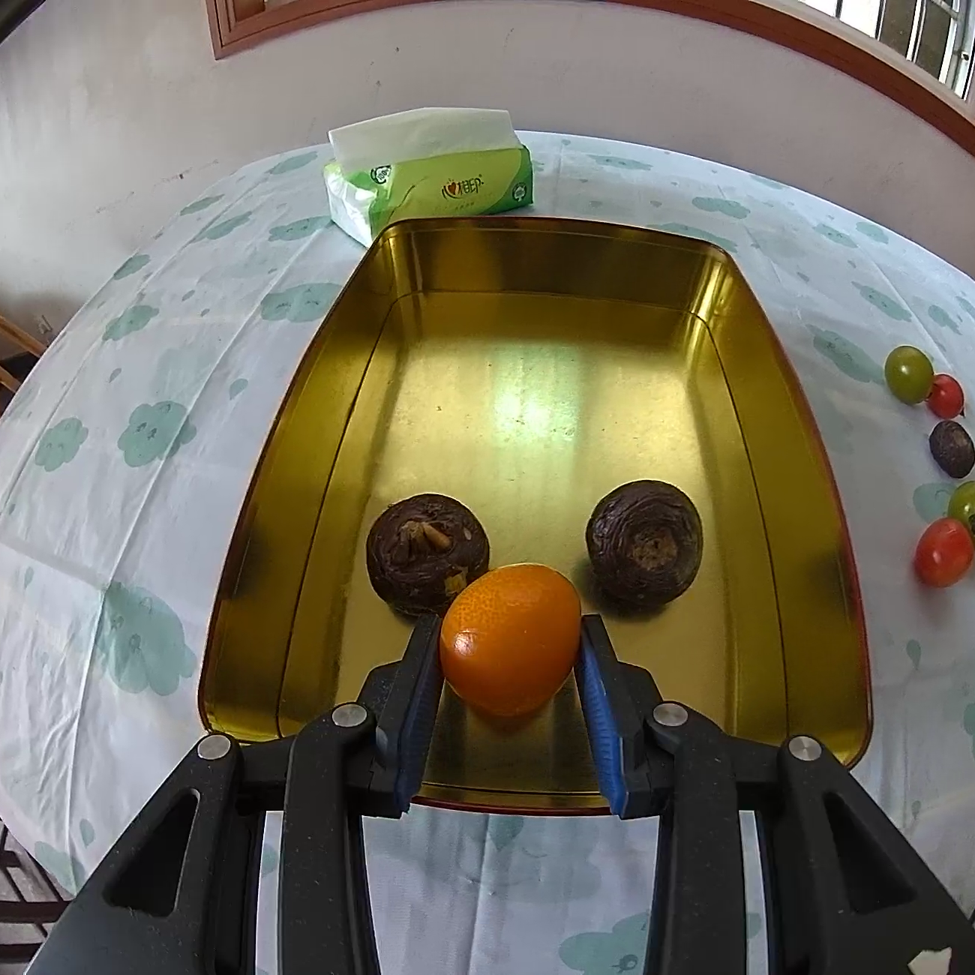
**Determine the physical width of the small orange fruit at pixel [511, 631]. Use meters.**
0.033 m.

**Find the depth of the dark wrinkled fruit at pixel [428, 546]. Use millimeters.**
137 mm.

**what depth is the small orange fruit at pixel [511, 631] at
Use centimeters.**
10.2 cm.

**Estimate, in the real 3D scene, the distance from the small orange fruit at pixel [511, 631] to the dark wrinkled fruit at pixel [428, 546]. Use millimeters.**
46 mm.

